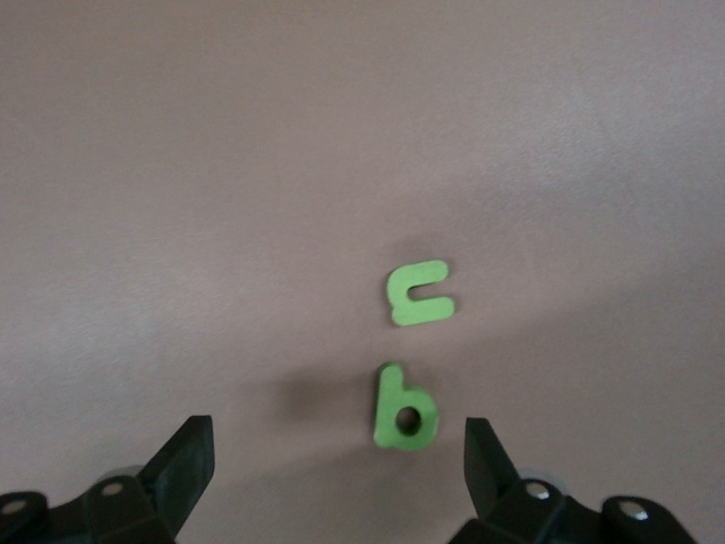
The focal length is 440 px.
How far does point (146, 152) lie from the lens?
17.8cm

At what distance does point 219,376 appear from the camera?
18.0 cm

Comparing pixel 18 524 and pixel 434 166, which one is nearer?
pixel 18 524

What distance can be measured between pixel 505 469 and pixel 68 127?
20.5cm

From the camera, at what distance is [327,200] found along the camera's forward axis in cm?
17.7

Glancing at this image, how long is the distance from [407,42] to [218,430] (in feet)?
0.574

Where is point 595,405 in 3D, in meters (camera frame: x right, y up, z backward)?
(0.093, -0.052, -0.176)

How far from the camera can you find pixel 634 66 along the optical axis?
0.562 feet

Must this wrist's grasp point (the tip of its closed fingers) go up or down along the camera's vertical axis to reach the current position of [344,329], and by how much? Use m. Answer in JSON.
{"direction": "up", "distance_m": 0.041}

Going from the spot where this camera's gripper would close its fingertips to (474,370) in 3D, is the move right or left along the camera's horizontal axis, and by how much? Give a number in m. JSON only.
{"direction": "right", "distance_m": 0.054}

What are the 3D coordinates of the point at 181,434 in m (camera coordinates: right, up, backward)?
(-0.057, -0.048, -0.134)

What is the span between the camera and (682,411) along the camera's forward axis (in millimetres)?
175

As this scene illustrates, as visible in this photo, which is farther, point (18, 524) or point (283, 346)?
point (283, 346)

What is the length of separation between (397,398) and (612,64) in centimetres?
15.6

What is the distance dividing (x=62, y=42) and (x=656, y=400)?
28.1 centimetres

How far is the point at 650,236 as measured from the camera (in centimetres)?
17.3

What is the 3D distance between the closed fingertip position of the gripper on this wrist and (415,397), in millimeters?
34

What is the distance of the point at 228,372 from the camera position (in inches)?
7.09

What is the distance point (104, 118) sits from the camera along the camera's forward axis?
0.178 m

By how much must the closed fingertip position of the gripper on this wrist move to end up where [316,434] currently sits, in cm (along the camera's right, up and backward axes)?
(-1.0, -0.3, -1.6)

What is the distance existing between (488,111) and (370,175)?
5.3 centimetres

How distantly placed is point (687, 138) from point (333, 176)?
0.140m

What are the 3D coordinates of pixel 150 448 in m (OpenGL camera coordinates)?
(-0.090, -0.072, -0.182)

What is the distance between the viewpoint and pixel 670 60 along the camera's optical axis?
17.1 centimetres
